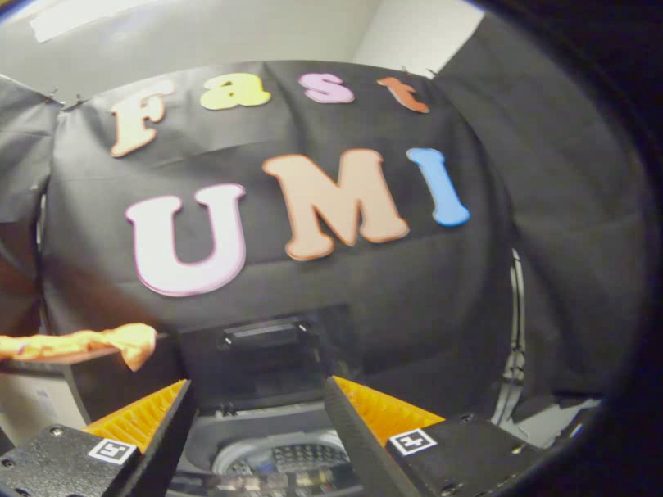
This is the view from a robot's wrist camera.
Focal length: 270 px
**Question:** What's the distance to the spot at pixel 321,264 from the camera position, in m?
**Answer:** about 0.574 meters

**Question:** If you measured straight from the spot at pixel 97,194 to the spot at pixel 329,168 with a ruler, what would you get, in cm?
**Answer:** about 58.8 centimeters

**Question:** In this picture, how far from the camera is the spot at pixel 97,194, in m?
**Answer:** about 0.462 meters

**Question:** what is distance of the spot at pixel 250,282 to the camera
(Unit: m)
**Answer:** about 0.522 meters

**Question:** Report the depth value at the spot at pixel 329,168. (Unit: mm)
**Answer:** about 642 millimeters

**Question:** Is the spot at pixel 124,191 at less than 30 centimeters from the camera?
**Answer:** no

